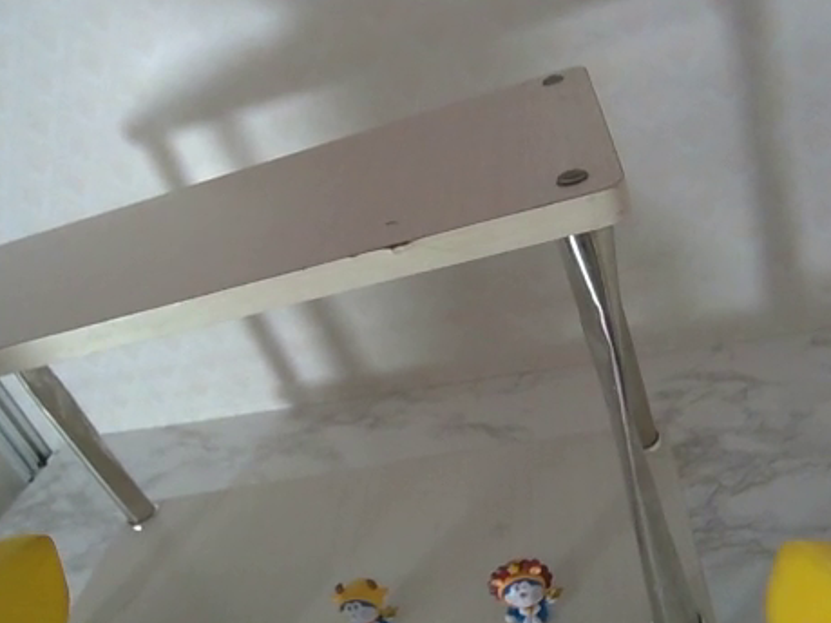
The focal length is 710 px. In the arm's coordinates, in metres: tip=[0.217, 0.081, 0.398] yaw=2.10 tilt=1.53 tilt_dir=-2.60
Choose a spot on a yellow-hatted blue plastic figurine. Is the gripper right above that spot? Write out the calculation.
Yellow-hatted blue plastic figurine: pixel (361, 598)
Spot straight below the gripper: below the picture
Error right in the picture ≈ -0.131 m
Error up in the picture ≈ 0.253 m
Picture right, in the arm's axes = (cos(yaw), sin(yaw)) = (cos(2.10), sin(2.10)) = (-0.505, 0.863)
Picture up, in the arm's axes = (-sin(yaw), cos(yaw)) = (-0.863, -0.505)
Move = error right × picture right + error up × picture up = -0.131 × (-0.505, 0.863) + 0.253 × (-0.863, -0.505) = (-0.152, -0.241) m
Goal = tip + move = (0.217, 0.081) + (-0.152, -0.241) = (0.065, -0.160) m
Length of the move = √((-0.152)² + (-0.241)²) = 0.285 m
Lined up (within 0.02 m)? 0.285 ≥ 0.02, so no
